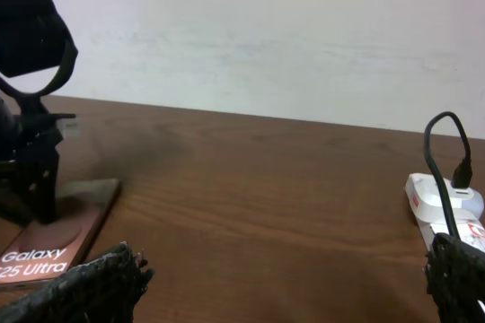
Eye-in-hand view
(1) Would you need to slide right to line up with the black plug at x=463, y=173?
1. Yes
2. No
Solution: 1.
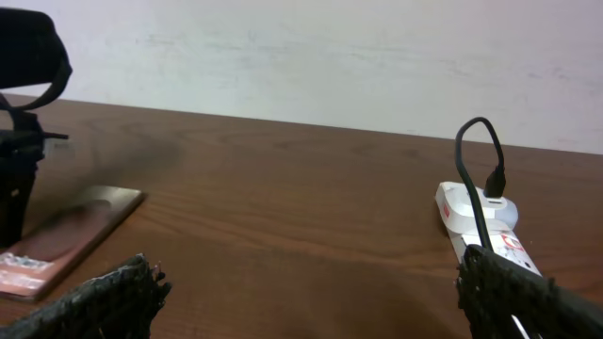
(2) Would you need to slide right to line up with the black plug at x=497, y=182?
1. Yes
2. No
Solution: 1.
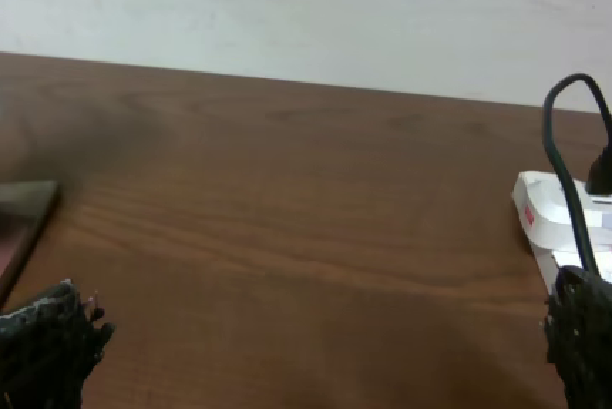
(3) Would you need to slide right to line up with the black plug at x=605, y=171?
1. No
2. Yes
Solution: 2.
